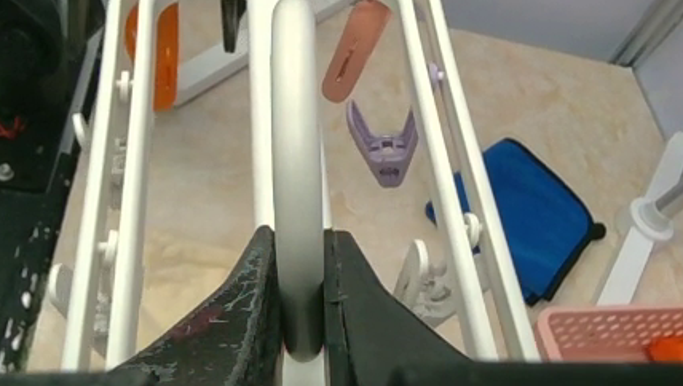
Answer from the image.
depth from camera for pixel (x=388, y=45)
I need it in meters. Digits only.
0.848
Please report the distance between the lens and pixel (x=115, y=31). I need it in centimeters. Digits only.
25.9
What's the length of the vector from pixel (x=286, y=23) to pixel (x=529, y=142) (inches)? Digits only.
29.0
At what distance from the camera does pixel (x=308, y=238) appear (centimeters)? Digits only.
11.7
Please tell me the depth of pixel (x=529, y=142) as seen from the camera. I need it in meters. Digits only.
0.820
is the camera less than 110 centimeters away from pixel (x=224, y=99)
yes
